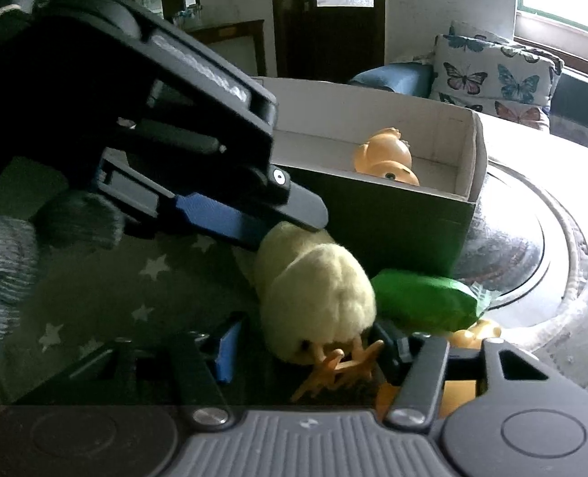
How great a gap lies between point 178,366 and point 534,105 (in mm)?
1650

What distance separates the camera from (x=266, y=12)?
2.07m

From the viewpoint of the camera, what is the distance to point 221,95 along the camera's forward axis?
0.290ft

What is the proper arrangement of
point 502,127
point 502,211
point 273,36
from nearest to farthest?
point 502,211 < point 502,127 < point 273,36

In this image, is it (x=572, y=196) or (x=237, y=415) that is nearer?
(x=237, y=415)

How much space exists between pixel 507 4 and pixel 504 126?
1.54 meters

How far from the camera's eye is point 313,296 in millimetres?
115

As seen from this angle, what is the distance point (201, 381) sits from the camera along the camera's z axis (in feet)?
0.23

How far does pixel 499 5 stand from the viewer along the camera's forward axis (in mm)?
1218

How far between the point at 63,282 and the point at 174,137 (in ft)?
0.66

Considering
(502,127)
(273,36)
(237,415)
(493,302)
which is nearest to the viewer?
(237,415)

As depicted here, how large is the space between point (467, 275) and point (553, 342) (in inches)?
3.12

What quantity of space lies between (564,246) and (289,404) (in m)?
0.26

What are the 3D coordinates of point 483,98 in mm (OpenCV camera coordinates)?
(854, -638, 1250)

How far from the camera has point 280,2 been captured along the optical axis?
198.8cm

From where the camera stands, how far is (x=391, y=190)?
0.17 meters

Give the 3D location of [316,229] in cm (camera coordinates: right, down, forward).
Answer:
(1.1, -0.4, 15.8)

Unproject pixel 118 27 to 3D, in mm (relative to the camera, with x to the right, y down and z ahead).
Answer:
(-47, -56, 67)

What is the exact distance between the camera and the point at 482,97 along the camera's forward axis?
1252 millimetres

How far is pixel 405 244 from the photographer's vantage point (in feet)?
0.61

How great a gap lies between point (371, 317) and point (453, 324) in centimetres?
5.5

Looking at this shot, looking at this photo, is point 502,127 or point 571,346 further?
point 502,127

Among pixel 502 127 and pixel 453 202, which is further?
pixel 502 127
